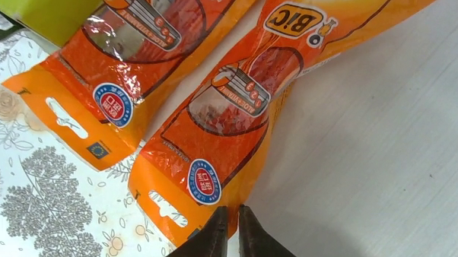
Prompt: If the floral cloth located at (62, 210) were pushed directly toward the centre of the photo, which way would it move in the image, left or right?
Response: Right.

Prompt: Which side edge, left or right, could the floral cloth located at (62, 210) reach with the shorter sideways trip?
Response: Left.

